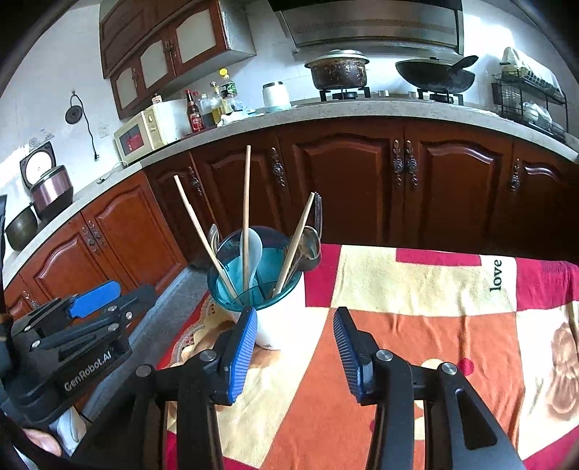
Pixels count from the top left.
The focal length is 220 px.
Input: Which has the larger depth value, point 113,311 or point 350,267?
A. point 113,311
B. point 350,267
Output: B
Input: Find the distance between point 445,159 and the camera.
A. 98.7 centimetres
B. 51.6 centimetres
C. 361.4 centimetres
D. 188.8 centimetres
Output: B
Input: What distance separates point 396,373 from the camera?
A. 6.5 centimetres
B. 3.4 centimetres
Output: A
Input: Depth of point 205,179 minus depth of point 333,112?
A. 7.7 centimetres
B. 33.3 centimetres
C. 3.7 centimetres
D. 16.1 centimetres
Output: B
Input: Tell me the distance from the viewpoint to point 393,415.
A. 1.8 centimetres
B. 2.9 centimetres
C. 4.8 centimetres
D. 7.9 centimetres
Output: C
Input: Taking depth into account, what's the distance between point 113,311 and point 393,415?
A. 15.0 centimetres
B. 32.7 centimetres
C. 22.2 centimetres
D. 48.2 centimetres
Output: A
